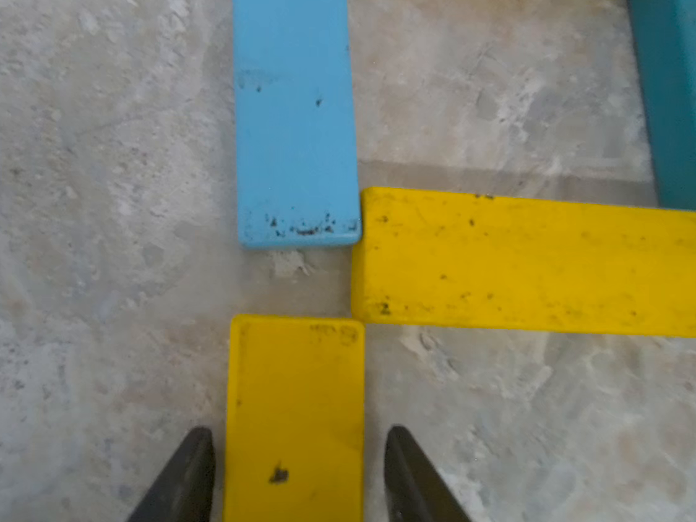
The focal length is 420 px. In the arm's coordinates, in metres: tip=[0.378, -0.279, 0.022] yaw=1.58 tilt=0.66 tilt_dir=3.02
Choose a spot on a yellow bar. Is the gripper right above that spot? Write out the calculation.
Yellow bar: at (294, 392)
Where the gripper would land: (301, 442)
Gap right in the picture ≈ -0.003 m
Gap up in the picture ≈ 0.011 m
Picture right, in the arm's axes = (cos(yaw), sin(yaw)) = (cos(1.58), sin(1.58)) = (-0.009, 1.000)
Picture up, in the arm's axes = (-sin(yaw), cos(yaw)) = (-1.000, -0.009)
Move = gap right * picture right + gap up * picture up = -0.003 * (-0.009, 1.000) + 0.011 * (-1.000, -0.009) = (-0.011, -0.003) m
Target = tip + move = (0.378, -0.279) + (-0.011, -0.003) = (0.367, -0.282) m
Distance to move = sqrt((-0.011)^2 + (-0.003)^2) = 0.011 m
Lined up (within 0.02 m)? 0.011 < 0.02, so yes
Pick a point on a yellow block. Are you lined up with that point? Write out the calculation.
Yellow block: at (459, 260)
Where the gripper would land: (301, 442)
Gap right in the picture ≈ 0.036 m
Gap up in the picture ≈ 0.038 m
Picture right, in the arm's axes = (cos(yaw), sin(yaw)) = (cos(1.58), sin(1.58)) = (-0.009, 1.000)
Picture up, in the arm's axes = (-sin(yaw), cos(yaw)) = (-1.000, -0.009)
Move = gap right * picture right + gap up * picture up = 0.036 * (-0.009, 1.000) + 0.038 * (-1.000, -0.009) = (-0.038, 0.036) m
Target = tip + move = (0.378, -0.279) + (-0.038, 0.036) = (0.340, -0.243) m
Distance to move = sqrt((-0.038)^2 + 0.036^2) = 0.052 m
Lined up (within 0.02 m)? 0.052 >= 0.02, so no
